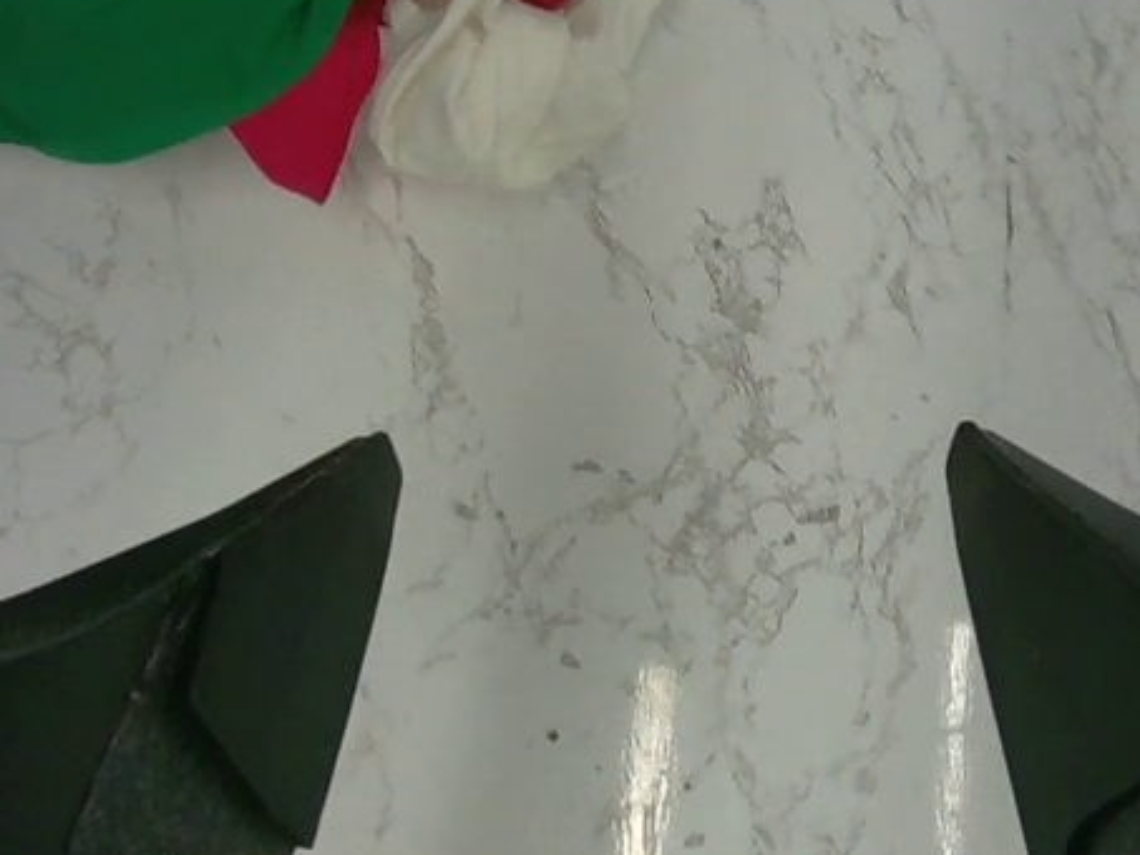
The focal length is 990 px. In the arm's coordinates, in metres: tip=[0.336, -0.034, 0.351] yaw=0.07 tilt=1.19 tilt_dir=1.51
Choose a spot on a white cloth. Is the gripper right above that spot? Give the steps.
White cloth: at (499, 89)
Going straight down, the gripper lands at: (449, 572)
Offset right in the picture ≈ -0.005 m (measured in the arm's xy plane; from this camera angle, the point appears right of the landing spot)
Offset up in the picture ≈ 0.178 m
Picture right, in the arm's axes = (cos(yaw), sin(yaw)) = (cos(0.07), sin(0.07)) = (0.998, 0.070)
Picture up, in the arm's axes = (-sin(yaw), cos(yaw)) = (-0.070, 0.998)
Move = offset right · picture right + offset up · picture up = -0.005 · (0.998, 0.070) + 0.178 · (-0.070, 0.998) = (-0.017, 0.177) m
Goal = tip + move = (0.336, -0.034) + (-0.017, 0.177) = (0.319, 0.143) m
Distance to move = √((-0.017)² + 0.177²) = 0.178 m
Lined up (within 0.02 m)? 0.178 ≥ 0.02, so no
